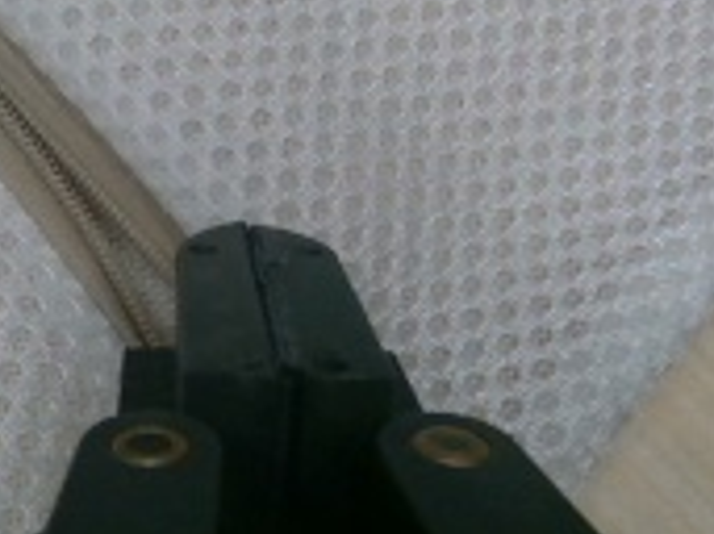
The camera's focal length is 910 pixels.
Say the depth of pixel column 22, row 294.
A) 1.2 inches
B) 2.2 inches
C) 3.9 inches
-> C
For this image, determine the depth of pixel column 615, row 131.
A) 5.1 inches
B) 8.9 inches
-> A
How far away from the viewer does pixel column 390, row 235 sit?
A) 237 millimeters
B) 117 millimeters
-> B
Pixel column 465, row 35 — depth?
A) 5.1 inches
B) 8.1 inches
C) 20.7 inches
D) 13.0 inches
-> A
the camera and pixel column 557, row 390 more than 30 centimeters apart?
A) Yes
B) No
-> B
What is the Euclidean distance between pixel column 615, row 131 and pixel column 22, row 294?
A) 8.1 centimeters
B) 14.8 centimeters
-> A
